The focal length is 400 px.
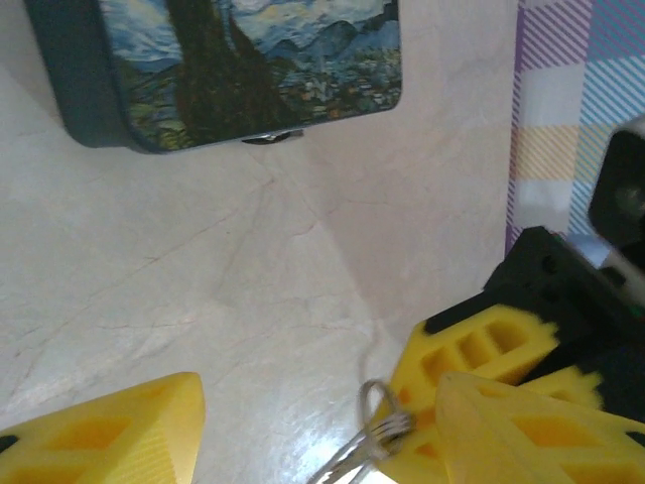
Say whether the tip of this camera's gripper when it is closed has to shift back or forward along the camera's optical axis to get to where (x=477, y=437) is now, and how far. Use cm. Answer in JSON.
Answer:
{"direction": "back", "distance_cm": 2.1}

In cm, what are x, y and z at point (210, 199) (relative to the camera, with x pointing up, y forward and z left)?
(2.7, 24.3, 6.5)

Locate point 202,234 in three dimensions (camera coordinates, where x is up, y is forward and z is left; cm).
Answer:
(0.5, 24.3, 7.1)

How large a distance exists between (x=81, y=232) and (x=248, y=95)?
10.9 cm

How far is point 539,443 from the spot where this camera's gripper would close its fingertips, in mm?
45

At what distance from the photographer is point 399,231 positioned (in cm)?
41.0

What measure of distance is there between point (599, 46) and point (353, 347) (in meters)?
0.554

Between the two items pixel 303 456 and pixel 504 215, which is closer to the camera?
pixel 303 456

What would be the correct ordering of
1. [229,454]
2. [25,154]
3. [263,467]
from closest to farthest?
[25,154] → [229,454] → [263,467]

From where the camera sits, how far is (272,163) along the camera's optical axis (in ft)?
0.900

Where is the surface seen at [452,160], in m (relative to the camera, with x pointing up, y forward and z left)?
(0.099, 0.473, -0.162)

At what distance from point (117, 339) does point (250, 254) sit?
0.097 m

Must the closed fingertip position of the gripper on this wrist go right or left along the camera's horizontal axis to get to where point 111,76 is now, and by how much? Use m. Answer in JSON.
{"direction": "left", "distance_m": 0.067}

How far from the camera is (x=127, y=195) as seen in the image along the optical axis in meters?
0.207

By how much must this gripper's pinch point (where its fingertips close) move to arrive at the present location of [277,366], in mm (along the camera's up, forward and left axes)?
(-61, 218, 31)

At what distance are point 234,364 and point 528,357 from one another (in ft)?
0.684

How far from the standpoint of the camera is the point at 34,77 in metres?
0.171

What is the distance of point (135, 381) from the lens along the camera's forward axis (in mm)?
226

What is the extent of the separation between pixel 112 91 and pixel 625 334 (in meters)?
0.177

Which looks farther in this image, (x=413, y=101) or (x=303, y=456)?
(x=413, y=101)

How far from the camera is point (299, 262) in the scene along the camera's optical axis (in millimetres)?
310

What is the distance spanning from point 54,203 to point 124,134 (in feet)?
0.253

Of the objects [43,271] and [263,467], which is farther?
[263,467]

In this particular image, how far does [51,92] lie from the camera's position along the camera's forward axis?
175 mm

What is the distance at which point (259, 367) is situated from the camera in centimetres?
29.7

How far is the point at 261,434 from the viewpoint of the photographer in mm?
310

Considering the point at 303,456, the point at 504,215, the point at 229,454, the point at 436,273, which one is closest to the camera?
the point at 229,454
